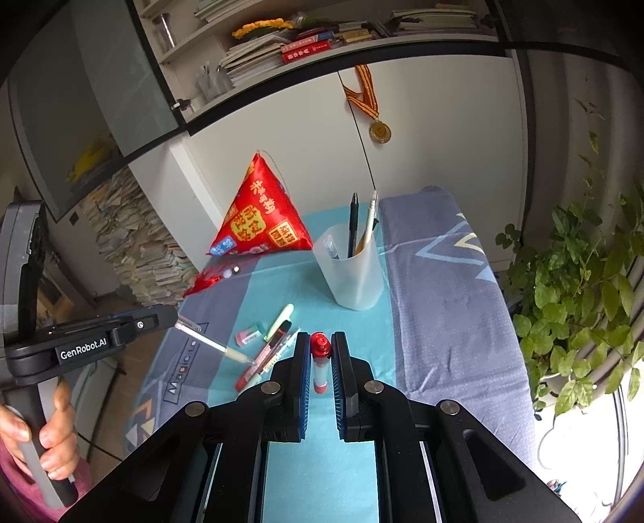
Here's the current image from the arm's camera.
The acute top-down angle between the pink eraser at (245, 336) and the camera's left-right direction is 27°.
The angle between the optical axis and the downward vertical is 53°.
